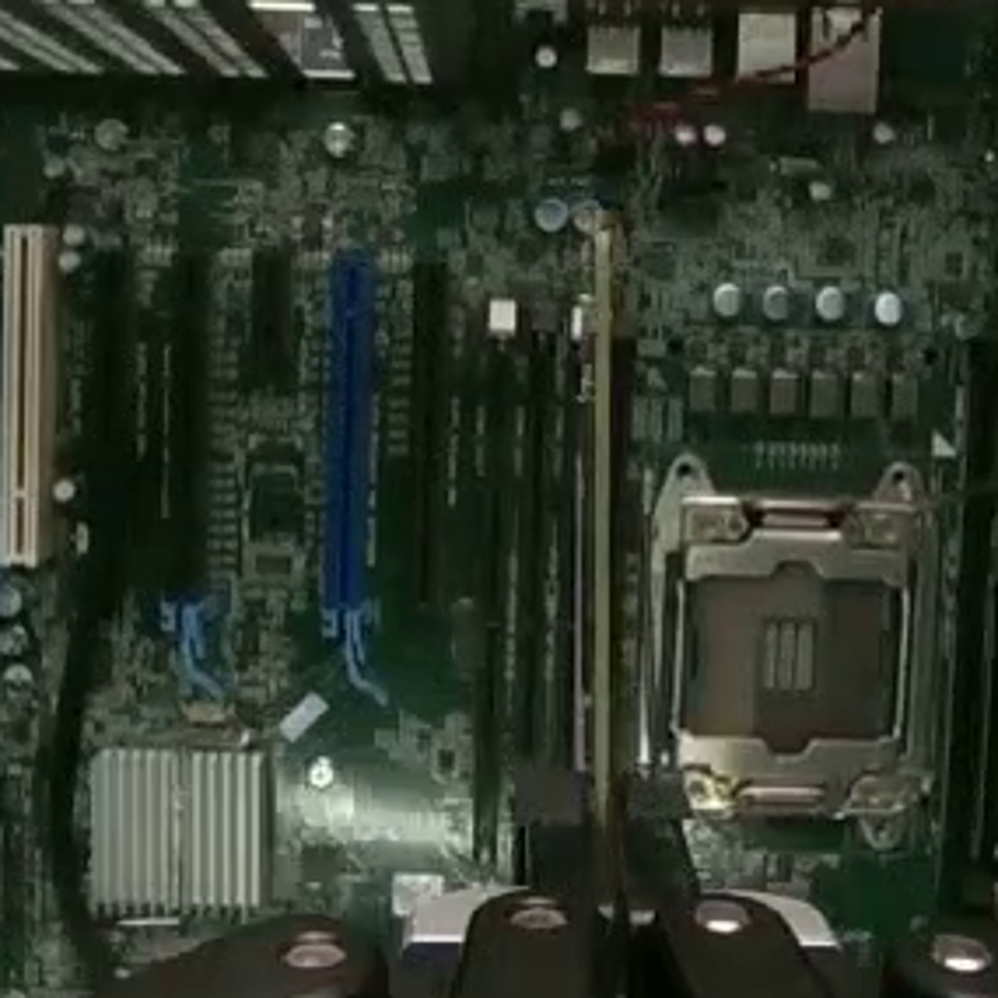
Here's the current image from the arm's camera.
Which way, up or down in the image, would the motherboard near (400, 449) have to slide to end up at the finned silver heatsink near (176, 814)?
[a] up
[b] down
b
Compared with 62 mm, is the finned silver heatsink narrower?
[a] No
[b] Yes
b
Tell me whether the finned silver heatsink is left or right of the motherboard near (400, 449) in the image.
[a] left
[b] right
a
